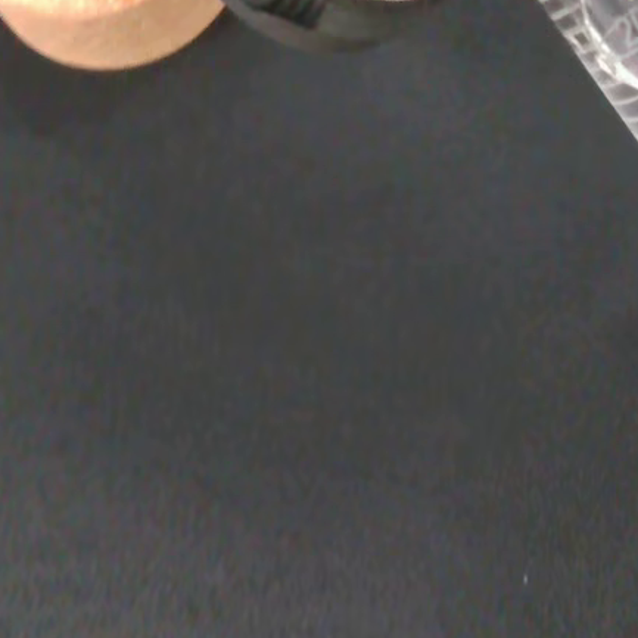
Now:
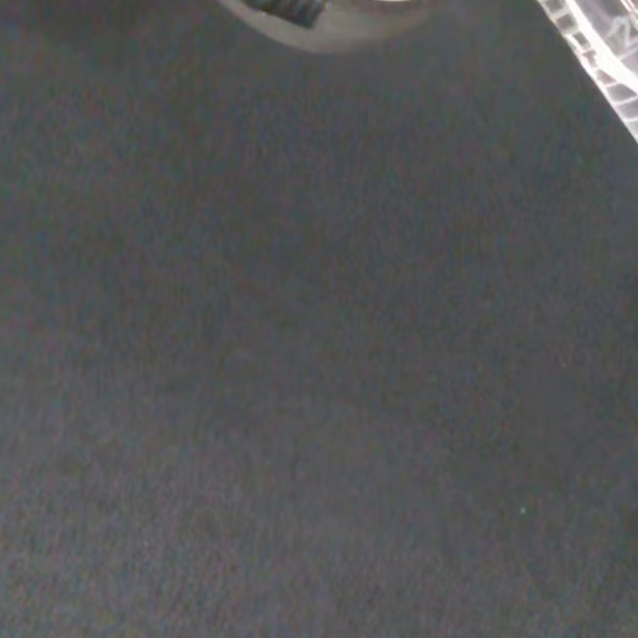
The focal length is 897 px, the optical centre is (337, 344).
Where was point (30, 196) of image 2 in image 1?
[8, 283]
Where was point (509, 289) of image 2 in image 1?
[491, 344]
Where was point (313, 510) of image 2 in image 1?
[300, 588]
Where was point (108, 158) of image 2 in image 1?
[84, 241]
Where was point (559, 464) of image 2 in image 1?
[559, 525]
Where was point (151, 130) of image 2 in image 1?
[126, 212]
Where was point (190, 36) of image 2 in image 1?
[163, 122]
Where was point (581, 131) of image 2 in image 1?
[551, 184]
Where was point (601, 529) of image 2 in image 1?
[613, 595]
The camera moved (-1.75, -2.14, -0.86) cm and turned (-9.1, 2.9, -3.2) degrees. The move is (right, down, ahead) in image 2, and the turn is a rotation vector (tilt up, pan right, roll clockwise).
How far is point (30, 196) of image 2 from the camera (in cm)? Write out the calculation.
Match in image 1: (8, 283)
Lens distortion: small
Without the rotation = (8, 283) rotated by (9.1, -2.9, 3.2) degrees = (-46, 114)
Shift in y = 114 - 196 = -82 px
Pixels from centre = 114 - 344 = -230 px
Depth = (focal length * move down - pixels from centre * move ahead) / shift = (897 * (-2.14) - (-230) * (-0.86)) / (-82) = (-1919.58 - 197.8) / (-82) = -2117.38 / (-82) = 25.8 cm
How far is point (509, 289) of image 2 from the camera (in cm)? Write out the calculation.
Match in image 1: (491, 344)
Lens distortion: small
Without the rotation = (491, 344) rotated by (9.1, -2.9, 3.2) degrees = (450, 208)
Shift in y = 208 - 289 = -81 px
Pixels from centre = 208 - 344 = -136 px
Depth = (focal length * move down - pixels from centre * move ahead) / shift = (897 * (-2.14) - (-136) * (-0.86)) / (-81) = (-1919.58 - 116.96) / (-81) = -2036.54 / (-81) = 25.1 cm
